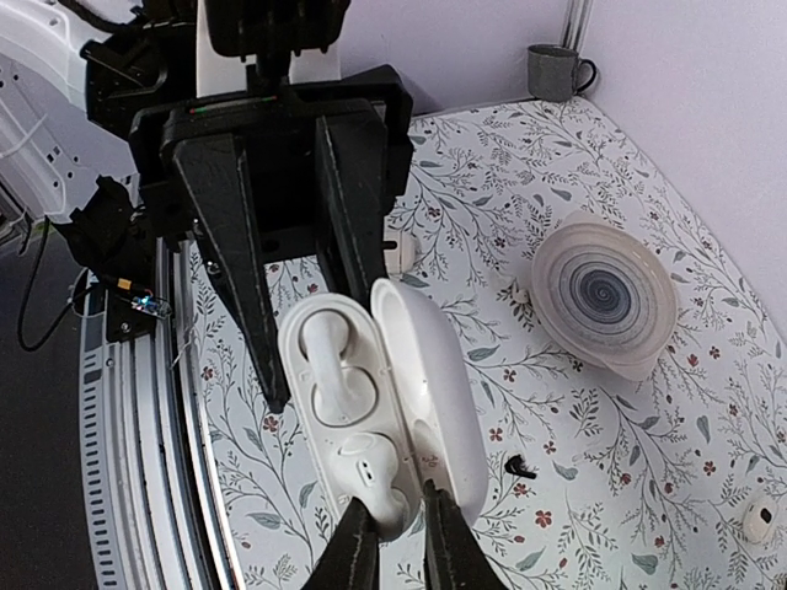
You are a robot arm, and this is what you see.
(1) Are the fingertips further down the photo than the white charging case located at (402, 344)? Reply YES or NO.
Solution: YES.
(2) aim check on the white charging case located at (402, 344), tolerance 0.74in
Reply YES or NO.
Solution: NO.
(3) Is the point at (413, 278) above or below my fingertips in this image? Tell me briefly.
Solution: In the image, the point at (413, 278) is above the fingertips.
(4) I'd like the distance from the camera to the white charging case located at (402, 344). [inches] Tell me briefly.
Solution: Roughly 3.5in from the viewpoint.
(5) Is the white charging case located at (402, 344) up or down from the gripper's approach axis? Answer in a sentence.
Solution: Go up.
